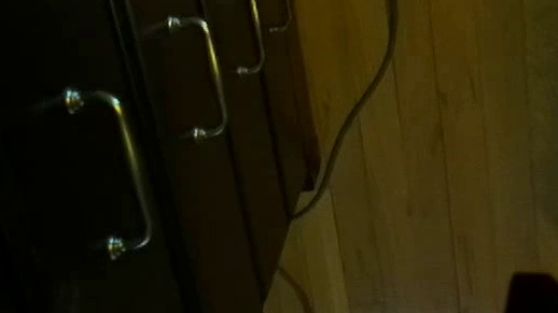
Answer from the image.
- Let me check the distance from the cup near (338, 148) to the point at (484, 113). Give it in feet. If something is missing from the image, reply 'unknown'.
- unknown
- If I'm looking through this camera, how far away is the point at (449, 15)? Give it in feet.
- Along the camera's viewing axis, the point at (449, 15) is 4 feet out.
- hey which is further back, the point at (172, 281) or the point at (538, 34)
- Looking at the point at (172, 281) and the point at (538, 34), the one further back is the point at (538, 34).
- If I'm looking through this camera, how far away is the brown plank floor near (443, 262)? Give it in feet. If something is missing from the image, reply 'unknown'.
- Judging by eye, the brown plank floor near (443, 262) is 5 feet from the camera.
